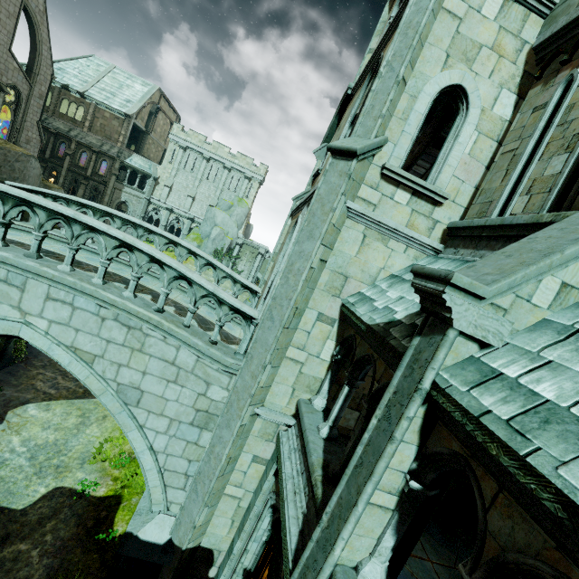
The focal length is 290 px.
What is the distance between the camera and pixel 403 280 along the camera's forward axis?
216 inches

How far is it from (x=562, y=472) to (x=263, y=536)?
6765mm

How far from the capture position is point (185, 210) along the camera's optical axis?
41406 millimetres

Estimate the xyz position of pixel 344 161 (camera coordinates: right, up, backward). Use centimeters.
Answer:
(102, 238, -538)

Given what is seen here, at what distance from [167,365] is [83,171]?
41663 millimetres

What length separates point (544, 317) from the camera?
110 inches

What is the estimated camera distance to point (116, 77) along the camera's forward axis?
126ft

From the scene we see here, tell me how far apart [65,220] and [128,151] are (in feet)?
131

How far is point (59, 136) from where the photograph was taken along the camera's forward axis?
35.7 m

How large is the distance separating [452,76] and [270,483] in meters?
9.07

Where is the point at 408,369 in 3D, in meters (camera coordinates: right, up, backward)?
(1.27, -0.86, -3.09)

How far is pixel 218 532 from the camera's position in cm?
696

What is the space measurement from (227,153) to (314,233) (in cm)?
4088

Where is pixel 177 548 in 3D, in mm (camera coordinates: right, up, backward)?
(-2527, -5861, -6547)

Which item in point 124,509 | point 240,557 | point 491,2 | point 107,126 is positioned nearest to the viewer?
point 491,2

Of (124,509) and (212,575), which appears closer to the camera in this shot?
(212,575)

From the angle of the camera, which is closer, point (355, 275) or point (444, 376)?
point (444, 376)

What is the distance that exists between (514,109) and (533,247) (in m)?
4.74

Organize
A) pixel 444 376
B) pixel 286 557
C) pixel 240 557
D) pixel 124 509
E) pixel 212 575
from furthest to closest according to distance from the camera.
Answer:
pixel 124 509, pixel 212 575, pixel 240 557, pixel 286 557, pixel 444 376

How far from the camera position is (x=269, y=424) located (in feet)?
21.5

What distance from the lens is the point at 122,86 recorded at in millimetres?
38250

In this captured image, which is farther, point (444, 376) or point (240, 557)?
point (240, 557)

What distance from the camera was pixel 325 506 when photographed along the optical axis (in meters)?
3.80
